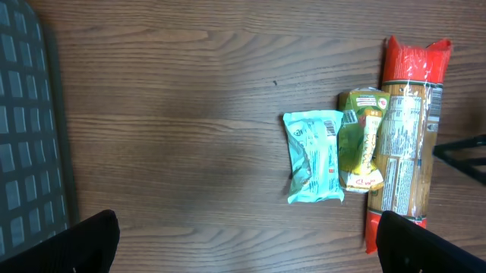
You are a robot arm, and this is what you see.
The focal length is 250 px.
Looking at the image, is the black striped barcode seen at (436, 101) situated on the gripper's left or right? Right, I think.
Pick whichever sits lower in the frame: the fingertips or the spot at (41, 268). In the frame, the spot at (41, 268) appears lower than the fingertips.
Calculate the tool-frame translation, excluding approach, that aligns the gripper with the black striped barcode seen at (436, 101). Move 25.6cm right and 2.8cm down.
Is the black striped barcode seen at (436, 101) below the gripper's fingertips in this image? No.
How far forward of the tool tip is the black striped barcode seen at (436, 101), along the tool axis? About 24.3cm, forward only.
